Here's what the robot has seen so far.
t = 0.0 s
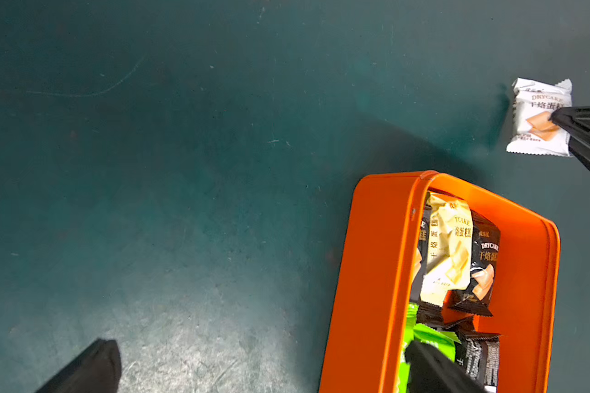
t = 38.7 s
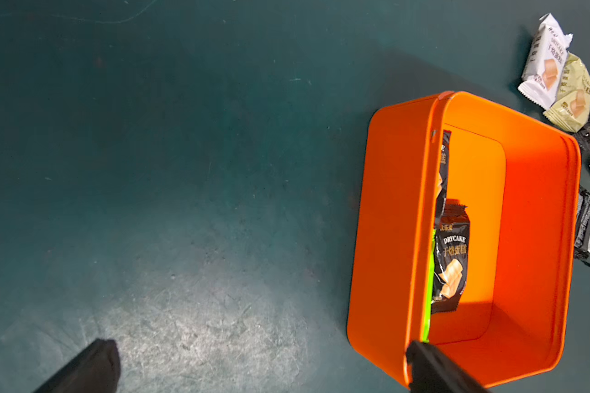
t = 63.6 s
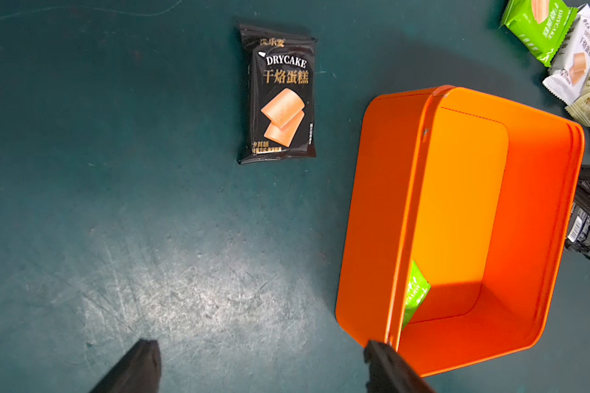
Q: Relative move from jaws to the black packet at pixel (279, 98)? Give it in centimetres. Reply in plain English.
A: To get to the black packet at pixel (279, 98): 0.9 centimetres to the right, 5.1 centimetres up and 12.3 centimetres forward.
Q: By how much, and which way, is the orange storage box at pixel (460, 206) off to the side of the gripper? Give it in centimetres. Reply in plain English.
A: Looks like 18.1 centimetres to the right.
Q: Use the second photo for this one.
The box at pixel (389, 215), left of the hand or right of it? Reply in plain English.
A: The box at pixel (389, 215)? right.
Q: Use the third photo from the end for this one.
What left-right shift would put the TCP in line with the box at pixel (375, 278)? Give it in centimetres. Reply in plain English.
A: 7.2 centimetres to the right or so.
